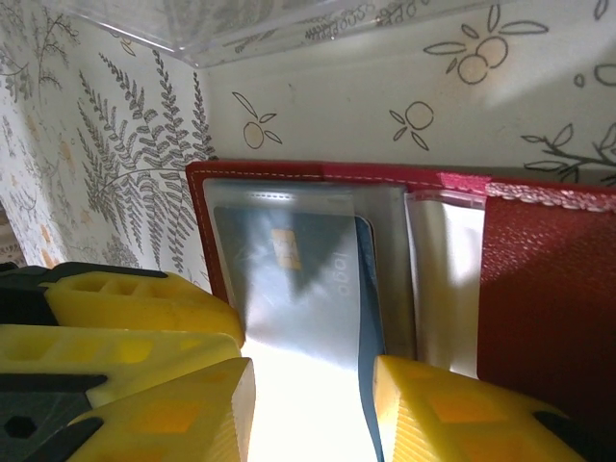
In this photo, of the spot at (x=474, y=77) and the spot at (x=156, y=206), the one closer to the camera is the spot at (x=474, y=77).
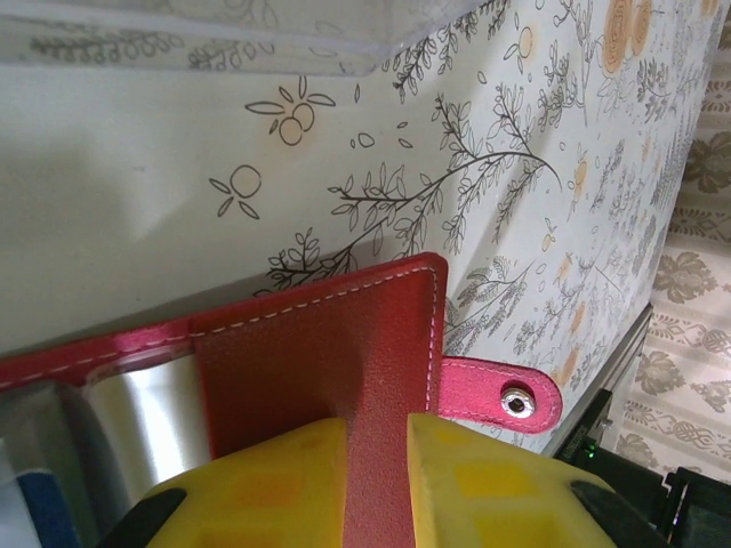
In this photo, of the spot at (x=553, y=98) and the spot at (x=171, y=481), the one closer to the camera is the spot at (x=171, y=481).
